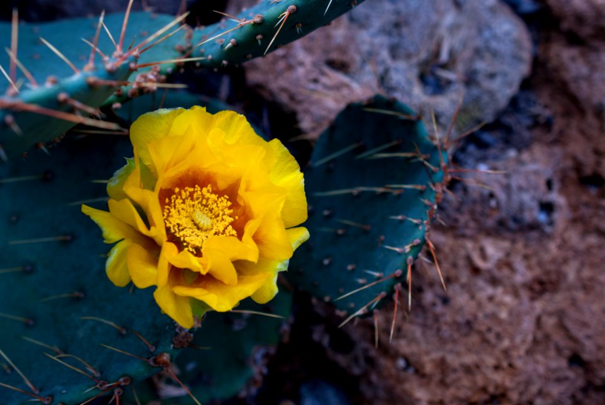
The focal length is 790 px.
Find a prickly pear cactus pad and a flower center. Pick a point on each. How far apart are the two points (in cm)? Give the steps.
Prickly pear cactus pad: at (367, 204), depth: about 36.8 cm
Flower center: at (198, 216), depth: about 28.7 cm
Gap across the image: about 6.8 cm
Depth gap = 36.8 - 28.7 = 8.1 cm
Distance = sqrt(gap across the image^2 + depth gap^2) = sqrt(6.8^2 + 8.1^2) = 10.6 cm
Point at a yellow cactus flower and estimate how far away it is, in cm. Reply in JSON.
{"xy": [203, 211], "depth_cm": 29.1}
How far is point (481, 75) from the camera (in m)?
0.473
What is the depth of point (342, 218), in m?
0.375
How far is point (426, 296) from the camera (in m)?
0.424
